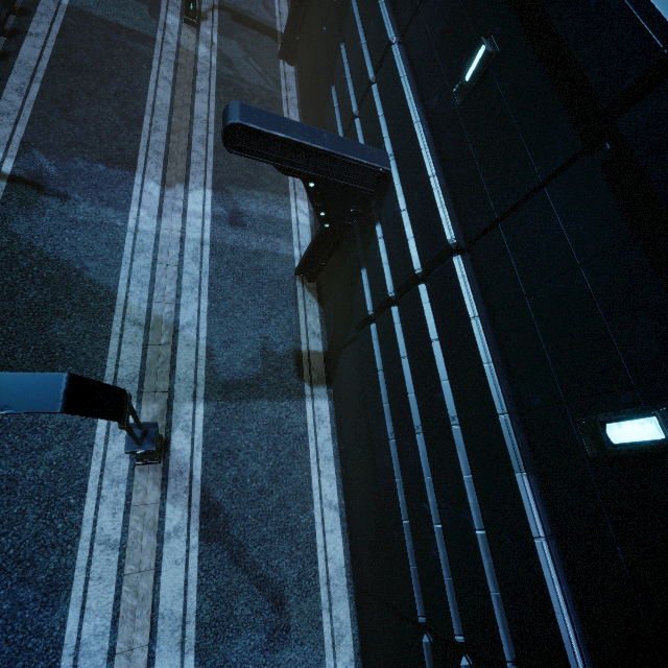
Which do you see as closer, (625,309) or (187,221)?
(625,309)

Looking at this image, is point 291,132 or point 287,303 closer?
point 291,132

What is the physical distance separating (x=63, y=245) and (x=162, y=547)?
309 inches

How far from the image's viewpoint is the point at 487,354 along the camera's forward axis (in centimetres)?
499

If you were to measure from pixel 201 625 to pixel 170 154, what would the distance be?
13105 mm

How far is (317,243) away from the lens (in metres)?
9.97

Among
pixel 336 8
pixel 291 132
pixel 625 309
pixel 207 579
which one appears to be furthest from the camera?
pixel 336 8

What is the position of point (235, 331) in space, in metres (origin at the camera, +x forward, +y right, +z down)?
(9.76, -2.88, -0.08)

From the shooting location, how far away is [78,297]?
841 centimetres

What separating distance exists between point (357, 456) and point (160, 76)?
15.0 metres

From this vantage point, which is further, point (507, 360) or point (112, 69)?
point (112, 69)

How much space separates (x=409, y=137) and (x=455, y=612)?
342 inches

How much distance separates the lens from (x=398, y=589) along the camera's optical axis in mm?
6445

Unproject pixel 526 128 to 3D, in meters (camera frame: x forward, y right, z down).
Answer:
(4.80, 2.77, -2.95)

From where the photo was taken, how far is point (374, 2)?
8.87 m

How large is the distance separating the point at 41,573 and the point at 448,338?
8.73 m

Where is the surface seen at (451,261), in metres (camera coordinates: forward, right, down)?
(5.70, 2.00, -1.24)

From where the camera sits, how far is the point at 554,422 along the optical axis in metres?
4.19

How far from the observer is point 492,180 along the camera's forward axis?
17.4 feet

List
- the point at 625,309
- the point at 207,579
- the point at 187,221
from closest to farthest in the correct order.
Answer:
the point at 625,309
the point at 207,579
the point at 187,221

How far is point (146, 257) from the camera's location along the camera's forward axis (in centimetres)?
955

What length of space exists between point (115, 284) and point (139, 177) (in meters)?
3.87

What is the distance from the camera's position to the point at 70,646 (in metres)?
6.12
